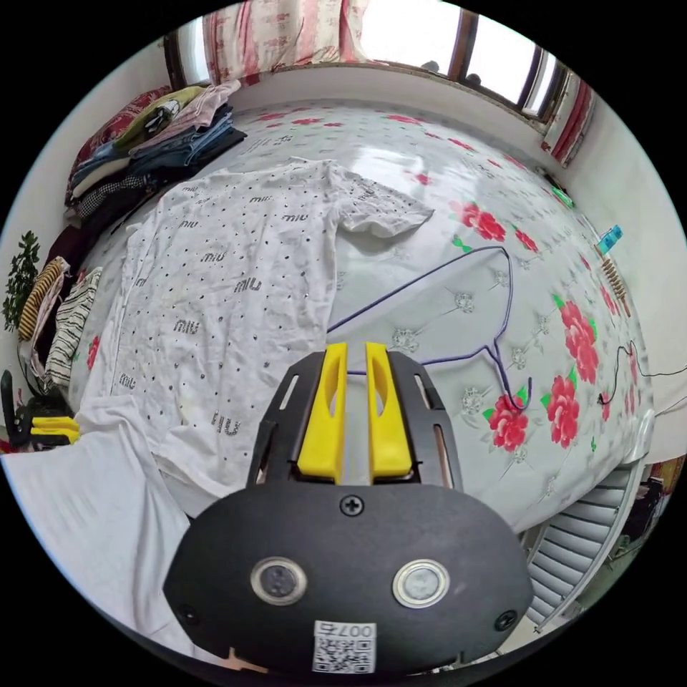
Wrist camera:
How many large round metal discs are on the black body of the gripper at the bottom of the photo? There are two large round metal discs on it.
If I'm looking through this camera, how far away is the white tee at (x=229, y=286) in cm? 24.6 centimeters
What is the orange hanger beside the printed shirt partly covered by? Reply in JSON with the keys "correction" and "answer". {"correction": "The hanger is purple, not orange.", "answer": "the printed shirt"}
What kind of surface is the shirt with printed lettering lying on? It is lying on a wide, shiny pale cover with a pattern of red flowers and green leaves.
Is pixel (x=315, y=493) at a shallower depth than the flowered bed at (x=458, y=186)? Yes
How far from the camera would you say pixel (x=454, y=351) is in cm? 23.2 centimeters
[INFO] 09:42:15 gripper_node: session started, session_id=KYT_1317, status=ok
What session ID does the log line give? KYT_1317
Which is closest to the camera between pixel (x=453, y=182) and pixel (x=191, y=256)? Pixel (x=191, y=256)
